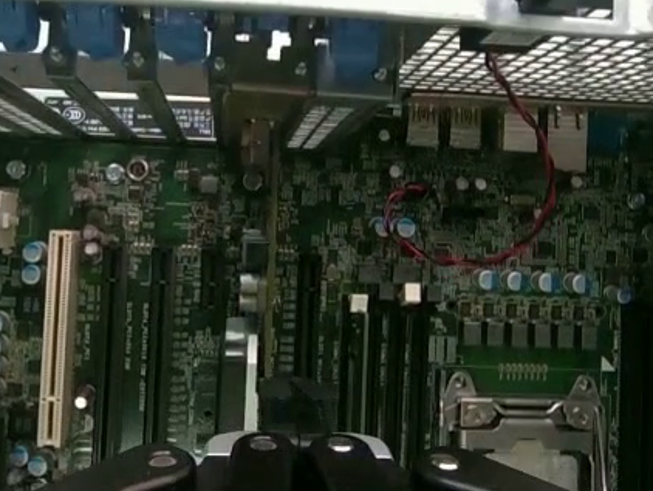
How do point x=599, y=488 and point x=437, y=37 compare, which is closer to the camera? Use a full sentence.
In this photo, of point x=599, y=488 and point x=437, y=37, the one closer to the camera is point x=437, y=37.
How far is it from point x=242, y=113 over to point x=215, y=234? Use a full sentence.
The 3D distance between point x=242, y=113 and point x=215, y=234 comes to 0.088 m.
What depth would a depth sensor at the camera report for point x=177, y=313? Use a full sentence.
The camera is separated from point x=177, y=313 by 0.255 m.
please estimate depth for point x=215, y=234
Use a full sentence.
Point x=215, y=234 sits 0.257 m from the camera.
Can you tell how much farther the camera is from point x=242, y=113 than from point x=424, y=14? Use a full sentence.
The difference in camera distance, point x=242, y=113 minus point x=424, y=14, is 0.065 m.
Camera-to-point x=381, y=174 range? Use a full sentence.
The depth of point x=381, y=174 is 0.267 m.
